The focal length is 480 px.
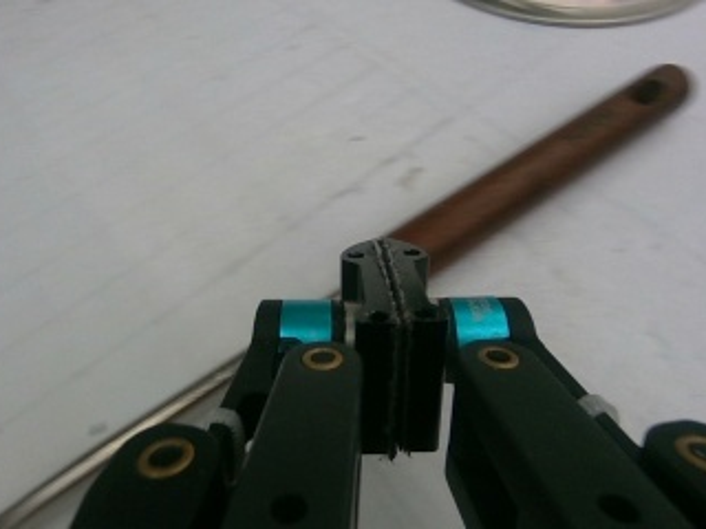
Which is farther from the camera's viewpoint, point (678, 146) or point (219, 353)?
point (678, 146)

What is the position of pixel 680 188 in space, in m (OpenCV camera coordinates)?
(0.101, -0.023, 0.151)

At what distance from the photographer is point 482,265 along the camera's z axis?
0.450 ft

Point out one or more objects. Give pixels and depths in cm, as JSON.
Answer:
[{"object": "handle", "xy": [535, 175], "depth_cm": 15.0}]

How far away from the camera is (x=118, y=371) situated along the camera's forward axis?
0.122 meters

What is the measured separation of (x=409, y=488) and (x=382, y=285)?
50 mm

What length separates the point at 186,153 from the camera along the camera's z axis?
0.163 meters

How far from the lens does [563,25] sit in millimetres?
197

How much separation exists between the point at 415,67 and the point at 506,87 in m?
0.035

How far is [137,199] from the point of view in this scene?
152mm

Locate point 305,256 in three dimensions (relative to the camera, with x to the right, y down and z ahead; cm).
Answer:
(-1.4, -0.2, 14.0)

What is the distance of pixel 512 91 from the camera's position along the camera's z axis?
17.7cm

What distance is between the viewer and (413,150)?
0.162 metres

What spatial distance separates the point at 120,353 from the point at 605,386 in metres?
0.123

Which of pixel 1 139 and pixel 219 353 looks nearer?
pixel 219 353

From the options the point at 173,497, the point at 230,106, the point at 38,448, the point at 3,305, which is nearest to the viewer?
the point at 173,497

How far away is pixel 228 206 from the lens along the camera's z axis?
0.150 m

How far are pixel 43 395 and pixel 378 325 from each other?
0.098 meters
